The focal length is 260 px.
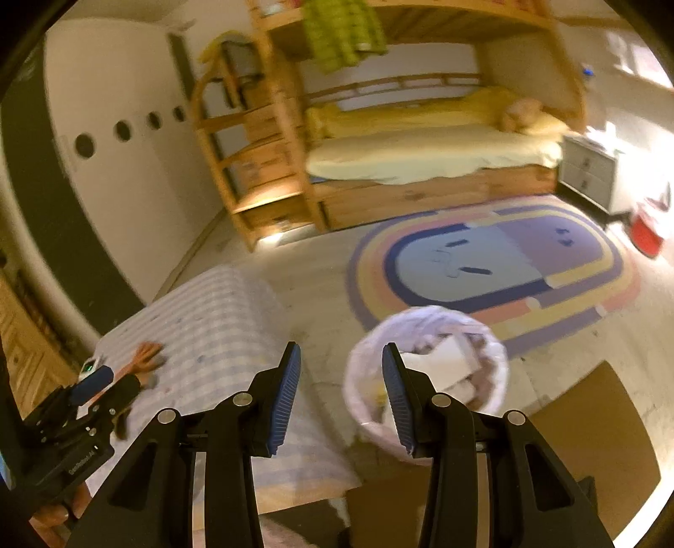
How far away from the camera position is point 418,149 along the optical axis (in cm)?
112.4

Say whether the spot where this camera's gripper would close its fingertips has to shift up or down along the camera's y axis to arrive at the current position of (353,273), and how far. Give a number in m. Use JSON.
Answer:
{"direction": "up", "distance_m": 0.093}

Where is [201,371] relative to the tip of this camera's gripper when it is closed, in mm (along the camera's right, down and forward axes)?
(-187, 77, 169)

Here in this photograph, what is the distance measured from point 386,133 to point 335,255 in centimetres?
109.8

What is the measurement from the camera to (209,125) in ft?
3.526

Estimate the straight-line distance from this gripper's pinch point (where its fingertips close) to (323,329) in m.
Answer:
0.765

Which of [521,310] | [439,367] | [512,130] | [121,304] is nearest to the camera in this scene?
[439,367]

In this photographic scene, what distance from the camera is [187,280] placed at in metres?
1.496

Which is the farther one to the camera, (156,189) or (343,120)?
(343,120)

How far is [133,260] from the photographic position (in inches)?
45.62

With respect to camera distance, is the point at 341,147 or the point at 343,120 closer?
the point at 341,147

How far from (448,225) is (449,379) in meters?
0.925

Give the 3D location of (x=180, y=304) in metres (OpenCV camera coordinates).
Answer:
(-0.320, 0.035, 0.445)

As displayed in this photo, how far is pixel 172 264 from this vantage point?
151.5 centimetres

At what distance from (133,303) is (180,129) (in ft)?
4.995

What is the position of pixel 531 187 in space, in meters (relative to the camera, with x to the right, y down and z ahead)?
(1.143, -0.595, 1.155)

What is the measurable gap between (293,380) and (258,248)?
4.994 feet

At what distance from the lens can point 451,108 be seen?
1753mm

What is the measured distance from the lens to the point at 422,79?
183.1 centimetres

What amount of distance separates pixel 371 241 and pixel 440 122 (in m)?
1.410

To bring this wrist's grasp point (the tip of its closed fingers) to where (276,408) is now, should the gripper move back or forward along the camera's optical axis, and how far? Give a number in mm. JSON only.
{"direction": "back", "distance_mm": 50}

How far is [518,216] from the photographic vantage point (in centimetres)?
108.2

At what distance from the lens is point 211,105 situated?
1.954 m

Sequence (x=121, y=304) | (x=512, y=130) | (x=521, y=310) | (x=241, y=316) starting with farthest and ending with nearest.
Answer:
(x=512, y=130), (x=121, y=304), (x=521, y=310), (x=241, y=316)

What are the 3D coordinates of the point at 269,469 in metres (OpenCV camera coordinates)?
(-0.068, 0.175, 0.197)

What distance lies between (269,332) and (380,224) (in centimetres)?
104.6
